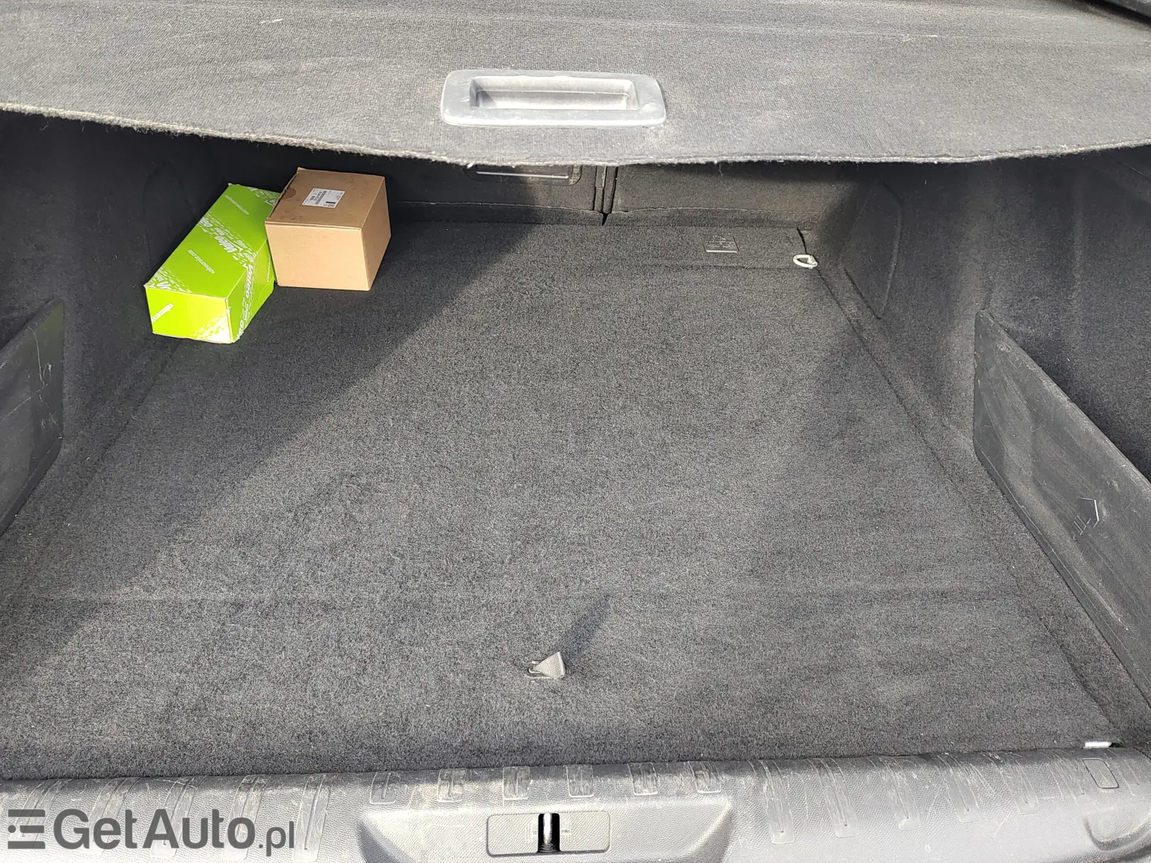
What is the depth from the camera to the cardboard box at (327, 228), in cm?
134.0
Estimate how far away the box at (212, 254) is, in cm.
127.5
